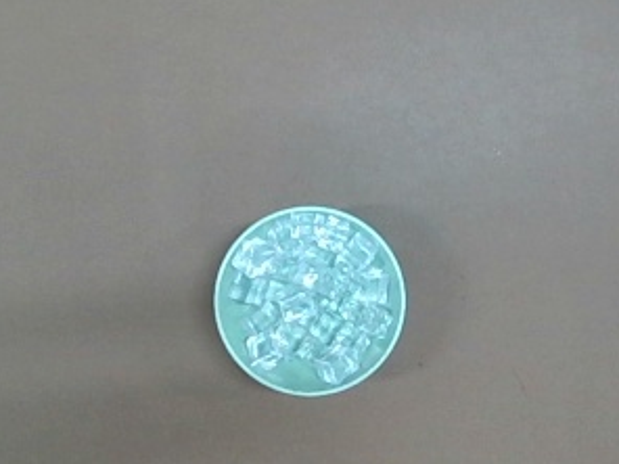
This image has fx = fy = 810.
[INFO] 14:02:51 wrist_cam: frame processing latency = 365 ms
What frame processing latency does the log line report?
The log line reports a latency of 365 ms.
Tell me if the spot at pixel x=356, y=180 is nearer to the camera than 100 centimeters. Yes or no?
Yes.
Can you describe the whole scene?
A round, pale green container filled with clear, ice-like chunks sits on a plain grey-brown surface. It is seen from above, and the rest of the surface is mostly bare.
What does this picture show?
The picture shows a round mint-green container holding clear, ice-like pieces on a plain grey-brown surface.
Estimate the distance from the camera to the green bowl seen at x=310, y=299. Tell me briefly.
That's 59.6 centimeters.
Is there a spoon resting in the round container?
No, there is no spoon in the container.
